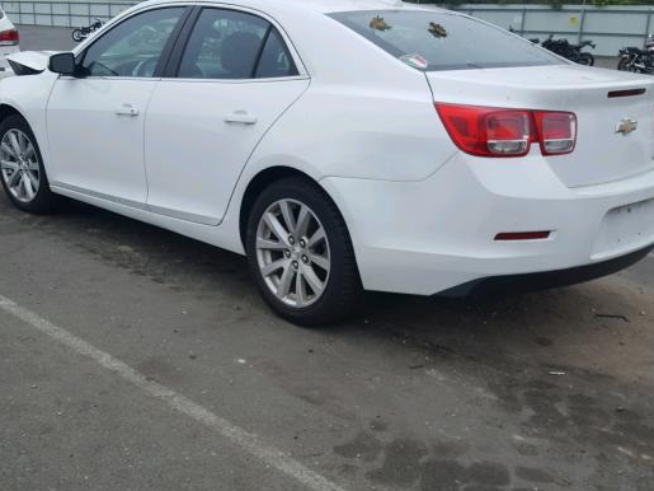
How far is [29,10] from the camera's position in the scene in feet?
204

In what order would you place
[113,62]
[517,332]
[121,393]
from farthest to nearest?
1. [113,62]
2. [517,332]
3. [121,393]

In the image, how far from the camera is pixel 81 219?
20.5 feet

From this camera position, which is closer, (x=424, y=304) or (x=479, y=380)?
(x=479, y=380)

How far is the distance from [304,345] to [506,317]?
1.16 m

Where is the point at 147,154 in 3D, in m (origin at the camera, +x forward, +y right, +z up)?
(4.95, -1.05, 0.53)

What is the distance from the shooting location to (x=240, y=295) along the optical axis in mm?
4753

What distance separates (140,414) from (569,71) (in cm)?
258

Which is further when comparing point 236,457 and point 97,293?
point 97,293

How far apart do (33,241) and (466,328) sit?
3.02m

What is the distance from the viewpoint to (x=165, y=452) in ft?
10.2

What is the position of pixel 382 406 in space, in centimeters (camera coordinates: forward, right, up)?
(350, 23, -66)

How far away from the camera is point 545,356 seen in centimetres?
404

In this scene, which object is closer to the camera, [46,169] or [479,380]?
[479,380]

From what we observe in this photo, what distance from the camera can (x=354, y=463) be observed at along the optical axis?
307 cm

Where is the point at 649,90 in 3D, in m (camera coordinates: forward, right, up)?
(4.10, 1.57, 0.75)

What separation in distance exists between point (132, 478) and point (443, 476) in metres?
1.09

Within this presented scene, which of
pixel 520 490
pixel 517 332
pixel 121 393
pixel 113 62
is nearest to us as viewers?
pixel 520 490

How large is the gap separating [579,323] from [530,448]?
4.69 feet

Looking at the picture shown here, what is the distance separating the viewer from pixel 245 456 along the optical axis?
310 cm

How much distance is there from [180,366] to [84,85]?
7.95 feet

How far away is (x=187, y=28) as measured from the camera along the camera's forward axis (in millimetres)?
4916

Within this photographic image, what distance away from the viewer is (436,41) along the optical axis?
429 cm
